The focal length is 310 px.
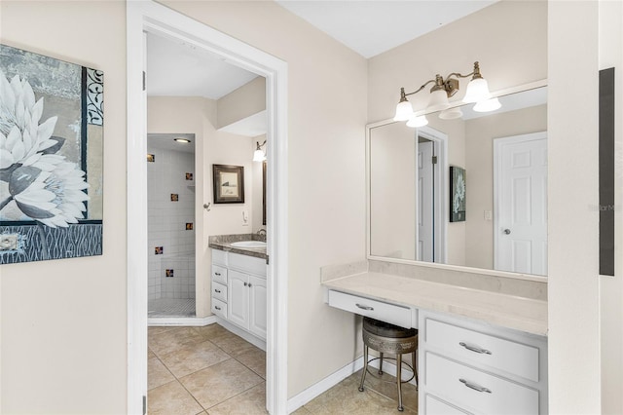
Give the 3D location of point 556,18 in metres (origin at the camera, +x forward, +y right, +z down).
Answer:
(0.97, 0.78, -0.60)

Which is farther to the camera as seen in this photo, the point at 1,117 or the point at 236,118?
the point at 236,118

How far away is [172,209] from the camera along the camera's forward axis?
4395 millimetres

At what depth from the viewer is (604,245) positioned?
88cm

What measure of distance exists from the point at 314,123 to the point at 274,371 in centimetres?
161

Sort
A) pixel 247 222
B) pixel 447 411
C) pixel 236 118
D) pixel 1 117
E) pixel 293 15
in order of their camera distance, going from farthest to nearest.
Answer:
pixel 247 222 > pixel 236 118 > pixel 293 15 > pixel 447 411 > pixel 1 117

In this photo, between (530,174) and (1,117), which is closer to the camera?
(1,117)

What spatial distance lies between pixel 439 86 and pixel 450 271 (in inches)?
47.4

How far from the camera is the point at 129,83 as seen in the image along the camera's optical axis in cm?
125

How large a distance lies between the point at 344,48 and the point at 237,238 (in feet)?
7.70

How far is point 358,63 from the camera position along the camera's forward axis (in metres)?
2.41

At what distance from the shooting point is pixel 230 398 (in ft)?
6.65

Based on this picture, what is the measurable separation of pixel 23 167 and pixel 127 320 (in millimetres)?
679

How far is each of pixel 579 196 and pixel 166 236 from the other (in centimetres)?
445

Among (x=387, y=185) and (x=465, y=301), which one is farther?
(x=387, y=185)

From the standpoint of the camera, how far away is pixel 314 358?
208 centimetres

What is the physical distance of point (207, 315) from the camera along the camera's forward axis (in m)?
3.37

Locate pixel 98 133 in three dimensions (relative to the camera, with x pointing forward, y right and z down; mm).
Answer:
(1175, -819, -283)

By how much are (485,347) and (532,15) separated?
1.77 metres

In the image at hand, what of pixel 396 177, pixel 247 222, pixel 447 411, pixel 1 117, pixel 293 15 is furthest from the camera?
pixel 247 222

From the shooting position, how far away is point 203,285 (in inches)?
132

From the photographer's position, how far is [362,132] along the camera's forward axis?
2.44 metres

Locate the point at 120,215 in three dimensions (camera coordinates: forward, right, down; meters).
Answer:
(1.24, -0.78, 0.03)
